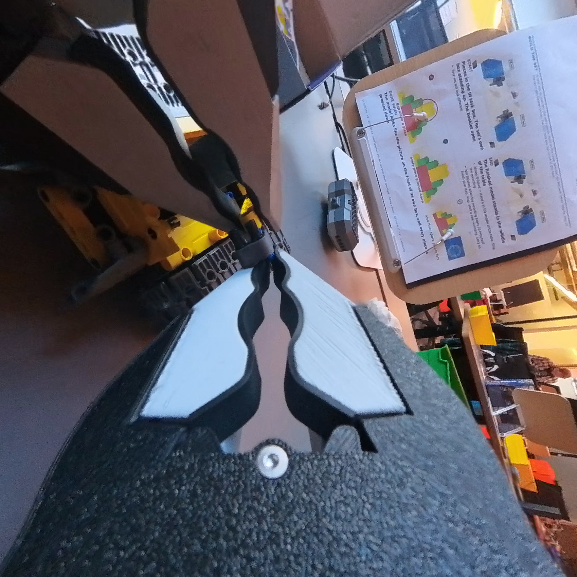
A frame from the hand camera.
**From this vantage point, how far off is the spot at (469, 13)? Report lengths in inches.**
The spot at (469, 13) sits about 164.8 inches away.

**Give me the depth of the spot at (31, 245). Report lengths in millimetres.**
125 millimetres or so.

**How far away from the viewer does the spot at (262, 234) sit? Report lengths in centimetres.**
The depth is 11.8 centimetres.

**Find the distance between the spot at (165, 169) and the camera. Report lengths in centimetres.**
It's roughly 9.4 centimetres from the lens.

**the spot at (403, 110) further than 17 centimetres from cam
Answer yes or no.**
Yes.

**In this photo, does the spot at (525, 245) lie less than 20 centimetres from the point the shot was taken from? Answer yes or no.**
No.

